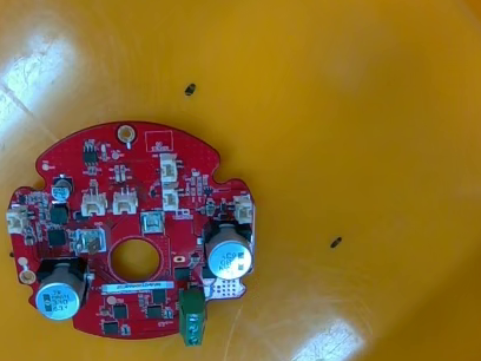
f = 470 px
(1) For my lab report, what is the width of the circuit board?
Solution: approximately 8.9 cm
(2) Any idea how wide the silver cylinder at x=60, y=295 is?
Solution: approximately 1.7 cm
(3) how long is the green connector actually, not in the image
Solution: approximately 2.1 cm
